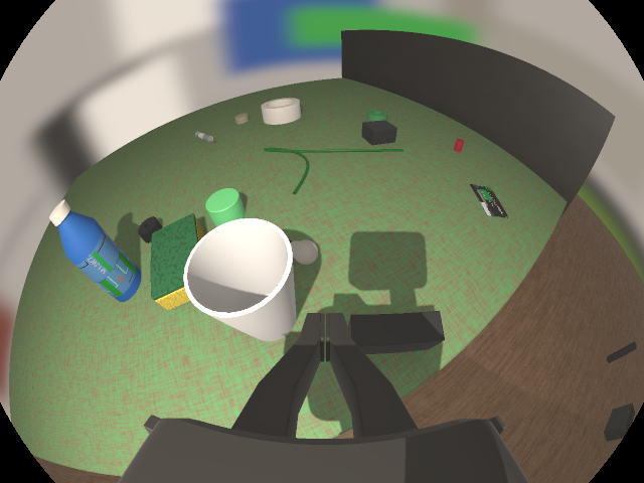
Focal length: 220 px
Would you say the surface at (426, 101) is behind the bulb at (304, 251), depth-wise, from the camera's view? Reply YES or NO. Answer: YES
Depth of the bottle at (96, 253) from the viewer? Answer: 6.6in
I'd like to know the distance between the gear at (149, 228) and the sponge at (172, 260). Answer: 4.7in
Of the two, the block at (396, 331) and the surface at (228, 202), which one is farther back? Answer: The surface at (228, 202)
Straight-line distance, the cylinder at (224, 206) to the bottle at (96, 253)? Answer: 7.4in
How much distance separates the camera from the gear at (149, 228)? Answer: 11.1in
What's nearer the camera in this picture, the cylinder at (224, 206) or the sponge at (172, 260)? Answer: The sponge
